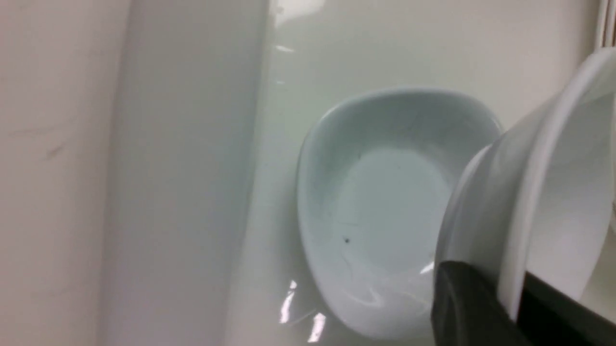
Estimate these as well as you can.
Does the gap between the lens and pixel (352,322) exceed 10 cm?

yes

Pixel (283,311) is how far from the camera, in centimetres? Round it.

Pixel (283,311) sits about 24 cm away.

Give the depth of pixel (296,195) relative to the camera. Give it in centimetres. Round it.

24 cm from the camera.

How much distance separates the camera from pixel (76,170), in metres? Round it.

Depth: 0.22 m.

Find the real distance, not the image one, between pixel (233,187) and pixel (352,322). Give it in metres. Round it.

Approximately 0.09 m.

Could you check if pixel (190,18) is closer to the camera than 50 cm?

yes

